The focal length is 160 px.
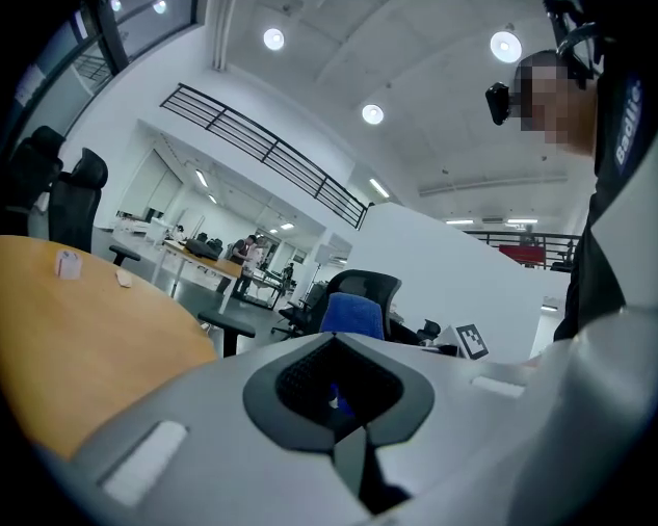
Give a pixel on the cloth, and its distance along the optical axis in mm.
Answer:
(353,314), 209 mm

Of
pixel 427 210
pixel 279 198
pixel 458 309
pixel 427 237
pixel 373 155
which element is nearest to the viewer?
pixel 458 309

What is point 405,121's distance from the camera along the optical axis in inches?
126.43

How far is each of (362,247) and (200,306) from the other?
367.4cm

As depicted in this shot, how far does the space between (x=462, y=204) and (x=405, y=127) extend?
3.81m

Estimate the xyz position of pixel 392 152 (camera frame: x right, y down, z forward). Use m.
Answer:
(2.228, -3.903, 4.566)

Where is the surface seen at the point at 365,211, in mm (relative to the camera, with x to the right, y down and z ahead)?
(1133, -1608, 4662)

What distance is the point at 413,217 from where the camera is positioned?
3076mm

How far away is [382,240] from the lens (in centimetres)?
359.4

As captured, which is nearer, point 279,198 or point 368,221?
point 279,198

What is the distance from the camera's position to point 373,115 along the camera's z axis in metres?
2.76

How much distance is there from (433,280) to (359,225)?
2845mm

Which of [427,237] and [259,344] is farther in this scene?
[427,237]

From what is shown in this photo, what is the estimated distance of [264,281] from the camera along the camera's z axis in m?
3.36

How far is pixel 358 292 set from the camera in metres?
0.52

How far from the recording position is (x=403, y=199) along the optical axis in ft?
17.69

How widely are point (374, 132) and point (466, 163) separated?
10.148 ft

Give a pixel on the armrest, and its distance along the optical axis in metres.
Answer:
[229, 322], 0.572 metres

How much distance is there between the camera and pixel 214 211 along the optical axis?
575.9 centimetres
